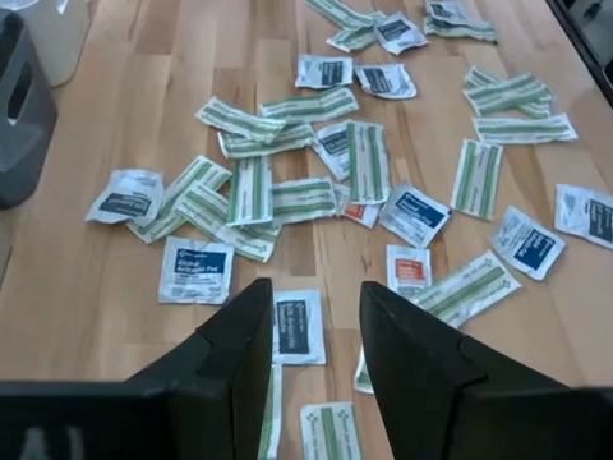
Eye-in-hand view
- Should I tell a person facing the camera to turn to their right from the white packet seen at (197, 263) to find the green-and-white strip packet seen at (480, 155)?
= no
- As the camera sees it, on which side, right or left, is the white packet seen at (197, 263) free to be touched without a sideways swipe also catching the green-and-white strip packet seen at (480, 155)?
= left
